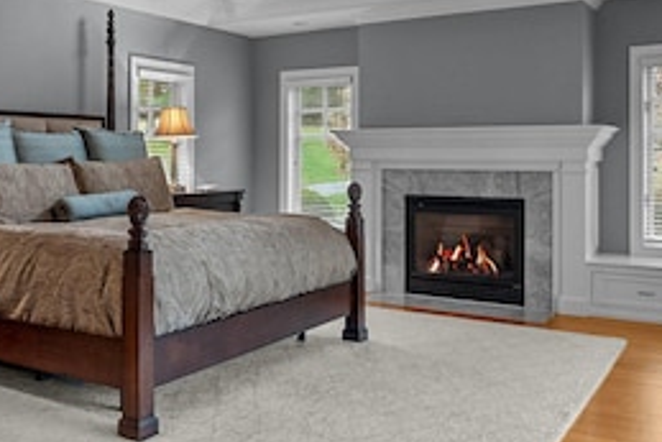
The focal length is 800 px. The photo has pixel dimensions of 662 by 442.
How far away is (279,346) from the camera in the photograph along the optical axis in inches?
194

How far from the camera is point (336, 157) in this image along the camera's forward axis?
7947mm

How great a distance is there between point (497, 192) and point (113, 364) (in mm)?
4077

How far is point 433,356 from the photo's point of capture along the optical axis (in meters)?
4.88

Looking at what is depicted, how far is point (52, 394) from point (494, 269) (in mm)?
3961

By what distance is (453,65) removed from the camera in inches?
269

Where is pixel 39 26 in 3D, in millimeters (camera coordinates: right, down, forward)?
(-2162, -1441, 5636)

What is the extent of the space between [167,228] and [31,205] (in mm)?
919

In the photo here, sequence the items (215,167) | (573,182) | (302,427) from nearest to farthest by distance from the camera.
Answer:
(302,427) → (573,182) → (215,167)

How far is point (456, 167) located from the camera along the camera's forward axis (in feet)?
22.2

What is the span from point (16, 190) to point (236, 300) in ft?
4.74

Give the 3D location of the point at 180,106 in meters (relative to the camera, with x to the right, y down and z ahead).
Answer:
(-1.41, -1.07, 7.26)

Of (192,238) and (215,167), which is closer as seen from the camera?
(192,238)

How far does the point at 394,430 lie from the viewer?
3.55 metres

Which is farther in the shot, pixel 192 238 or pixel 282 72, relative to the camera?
pixel 282 72

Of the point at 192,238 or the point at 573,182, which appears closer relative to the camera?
the point at 192,238

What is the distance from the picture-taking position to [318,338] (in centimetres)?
521

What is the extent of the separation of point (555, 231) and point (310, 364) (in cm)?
272

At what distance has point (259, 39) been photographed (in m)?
8.17

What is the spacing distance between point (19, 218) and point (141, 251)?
1365 mm

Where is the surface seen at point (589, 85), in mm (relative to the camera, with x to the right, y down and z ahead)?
(1940, -1060, 6542)

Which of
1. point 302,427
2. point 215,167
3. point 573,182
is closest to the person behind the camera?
point 302,427

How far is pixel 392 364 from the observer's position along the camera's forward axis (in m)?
4.66
